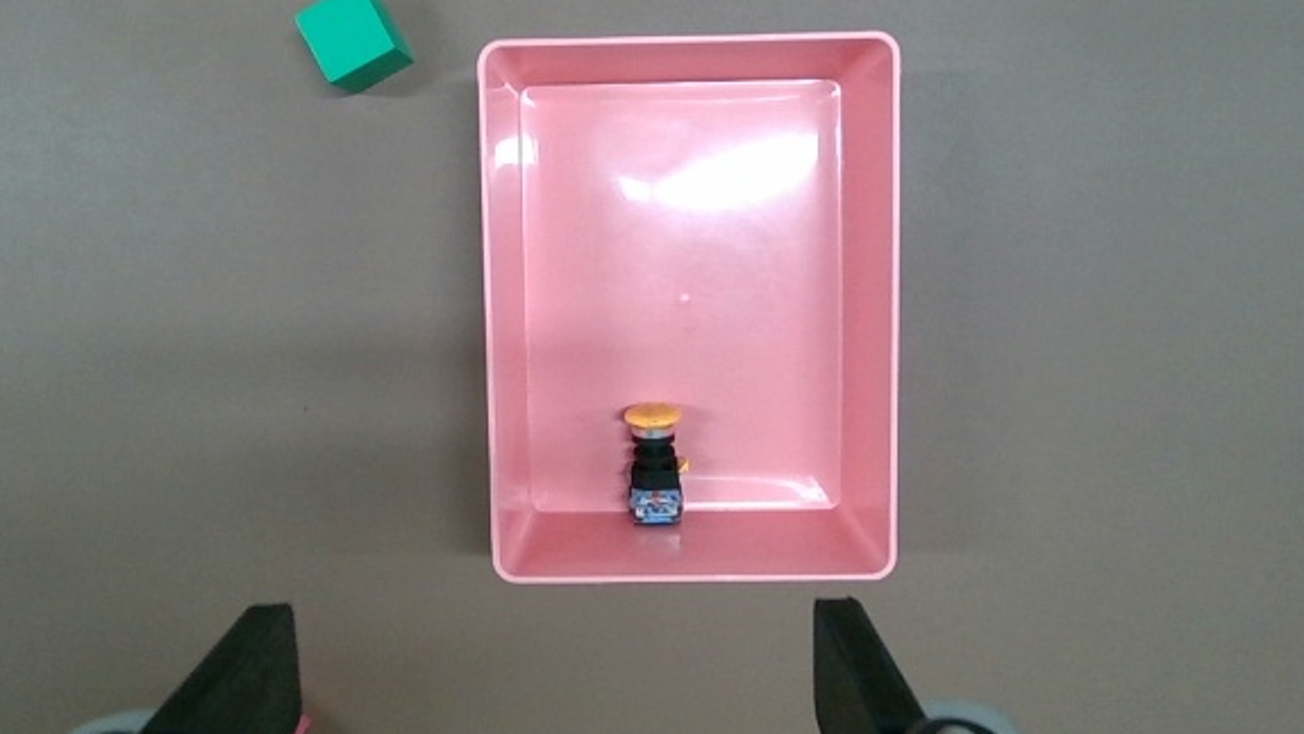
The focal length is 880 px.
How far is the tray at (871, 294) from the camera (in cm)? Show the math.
Real size: about 24.5 cm
Opposite edges: (484, 309), (898, 306)
Size in pixels = sqrt((898 - 484)^2 + (309 - 306)^2) = 414 px
Depth = focal length * real size / size in pixels = 880 * 24.5 / 414 = 52.1 cm
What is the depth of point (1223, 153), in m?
0.587
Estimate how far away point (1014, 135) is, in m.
0.591
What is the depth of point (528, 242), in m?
0.612
